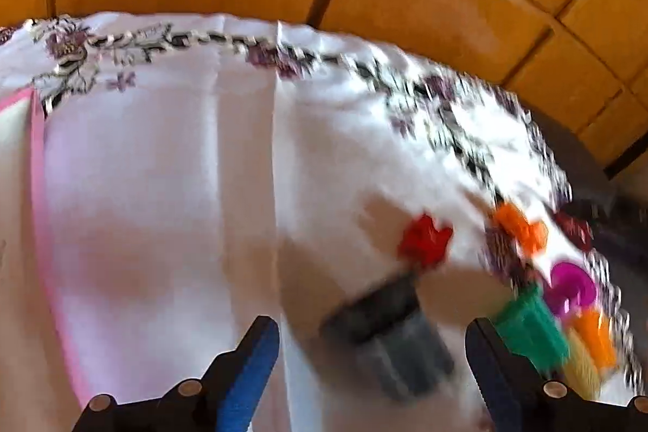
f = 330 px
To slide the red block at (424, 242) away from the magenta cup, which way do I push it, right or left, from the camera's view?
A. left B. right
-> A
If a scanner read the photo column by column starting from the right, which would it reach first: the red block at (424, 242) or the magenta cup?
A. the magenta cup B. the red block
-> A
